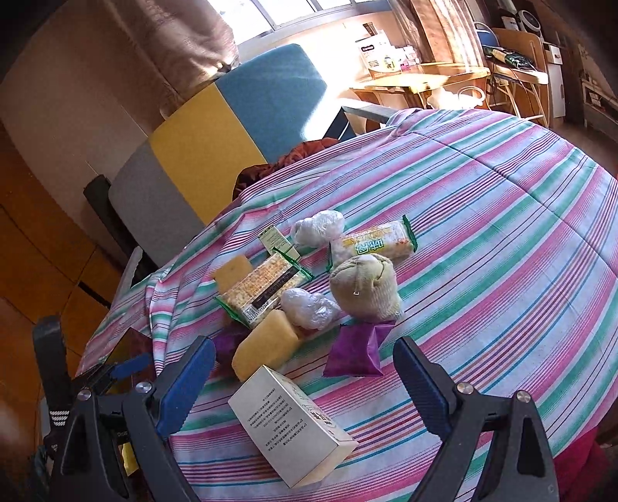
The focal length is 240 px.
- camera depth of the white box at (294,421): 14.5 cm.
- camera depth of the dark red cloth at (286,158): 58.2 cm.
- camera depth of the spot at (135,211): 89.6 cm.
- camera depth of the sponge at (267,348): 20.0 cm.
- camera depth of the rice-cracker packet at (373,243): 25.9 cm.
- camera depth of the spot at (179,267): 47.7 cm.
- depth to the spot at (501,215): 20.8 cm.
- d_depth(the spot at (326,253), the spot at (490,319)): 15.3 cm.
